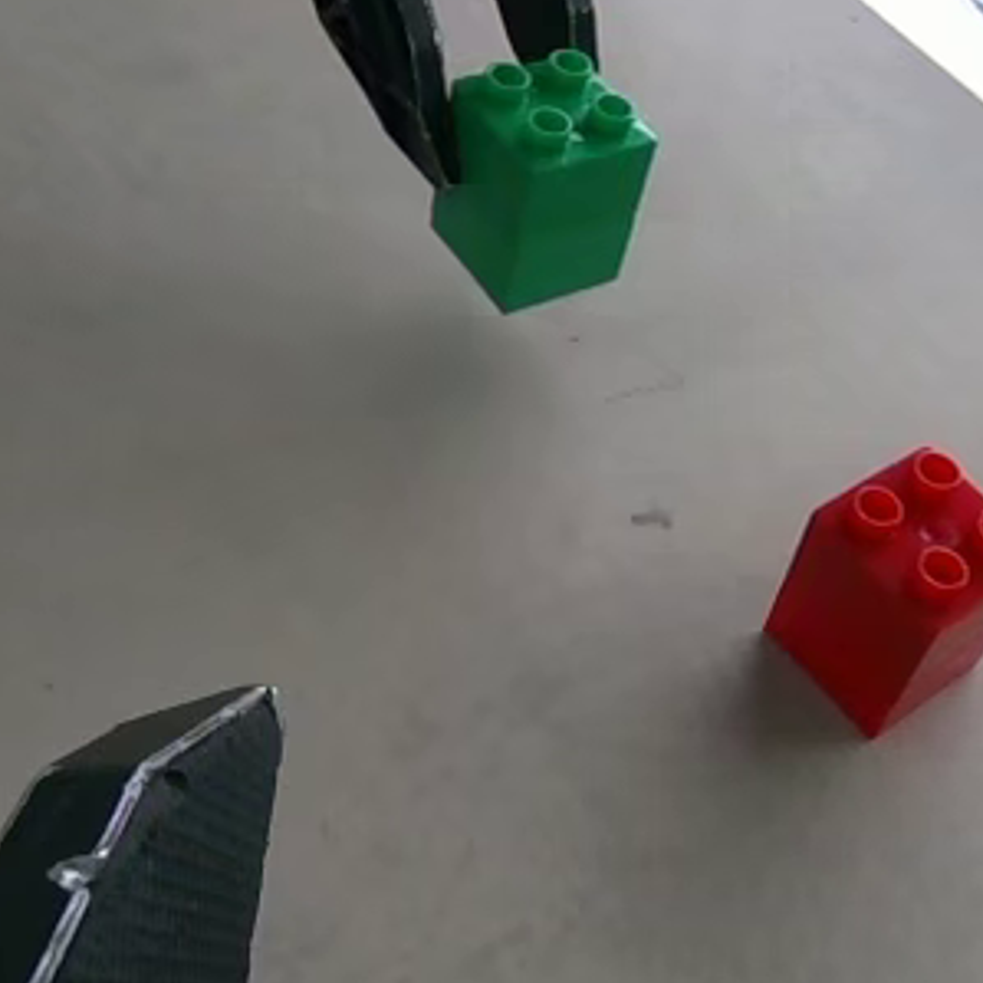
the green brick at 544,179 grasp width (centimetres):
3
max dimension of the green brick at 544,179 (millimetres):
49
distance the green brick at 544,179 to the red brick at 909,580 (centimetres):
10
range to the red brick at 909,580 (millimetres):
208
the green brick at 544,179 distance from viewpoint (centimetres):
23
